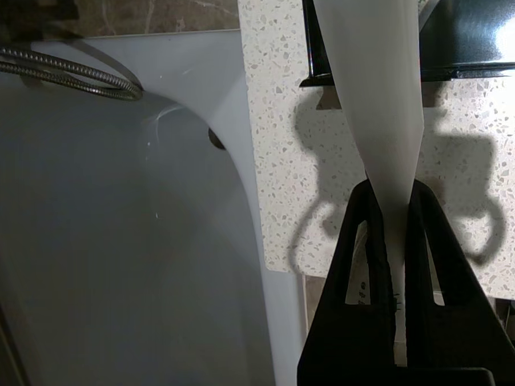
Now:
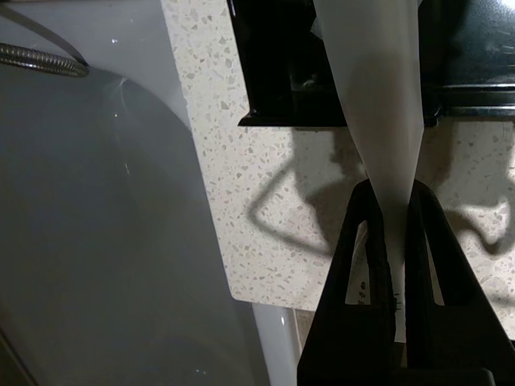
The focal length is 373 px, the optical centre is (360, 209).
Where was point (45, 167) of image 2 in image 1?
[83, 190]
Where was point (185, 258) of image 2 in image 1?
[199, 287]
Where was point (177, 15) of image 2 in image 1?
[250, 20]
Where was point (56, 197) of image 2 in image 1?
[87, 219]
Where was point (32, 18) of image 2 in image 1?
[103, 52]
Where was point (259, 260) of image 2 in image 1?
[294, 228]
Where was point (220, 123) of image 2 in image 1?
[274, 105]
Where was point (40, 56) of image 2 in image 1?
[105, 77]
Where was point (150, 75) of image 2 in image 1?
[196, 98]
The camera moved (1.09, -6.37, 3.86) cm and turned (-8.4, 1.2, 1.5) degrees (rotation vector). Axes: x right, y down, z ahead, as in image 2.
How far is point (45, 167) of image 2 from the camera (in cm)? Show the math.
Same point in image 1: (83, 190)
Lens distortion: small
Corrected for the turn = (83, 190) rotated by (8.4, -1.2, -1.5) degrees = (65, 141)
Parallax in y = 141 - 167 = -26 px
Pixels from centre = 141 - 209 = -68 px
Depth = (focal length · move down - pixels from centre · move ahead) / parallax = (373 · (-6.37) - (-68) · 3.86) / (-26) = (-2376.01 - (-262.48)) / (-26) = -2113.53 / (-26) = 81.3 cm
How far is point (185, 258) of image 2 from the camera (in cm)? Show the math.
Same point in image 1: (199, 287)
Lens distortion: small
Corrected for the turn = (199, 287) rotated by (8.4, -1.2, -1.5) degrees = (194, 236)
Parallax in y = 236 - 258 = -22 px
Pixels from centre = 236 - 209 = 27 px
Depth = (focal length · move down - pixels from centre · move ahead) / parallax = (373 · (-6.37) - 27 · 3.86) / (-22) = (-2376.01 - 104.22) / (-22) = -2480.23 / (-22) = 112.7 cm
